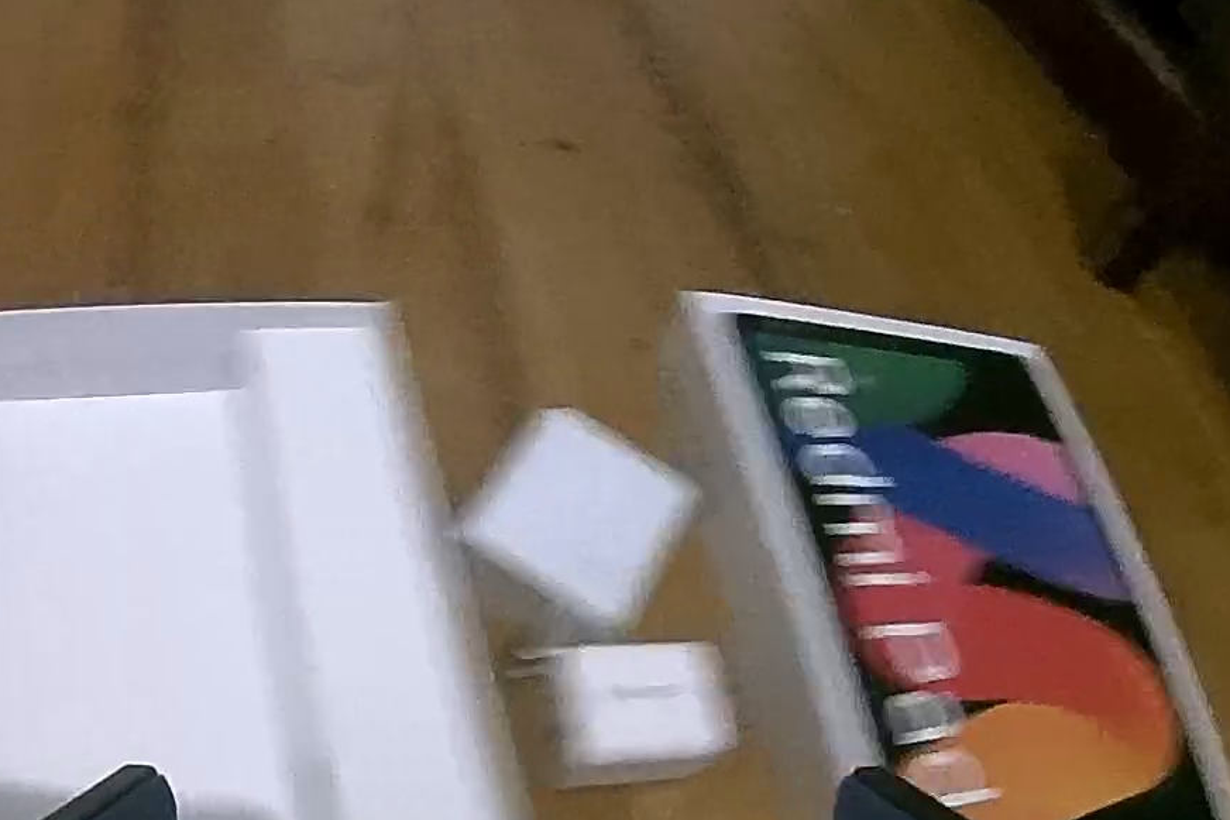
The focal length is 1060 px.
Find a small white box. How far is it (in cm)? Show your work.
Location: (570, 534)
Endpoints: (489, 479), (653, 583)
Size in pixels = √((653 − 489)² + (583 − 479)²) = 194 px
Physical size ≈ 5.5 cm
Depth = focal length × physical size / size in pixels = 1060 × 5.5 / 194 = 30.1 cm
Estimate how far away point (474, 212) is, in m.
0.399
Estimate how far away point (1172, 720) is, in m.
0.314
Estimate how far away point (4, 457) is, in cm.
28.0
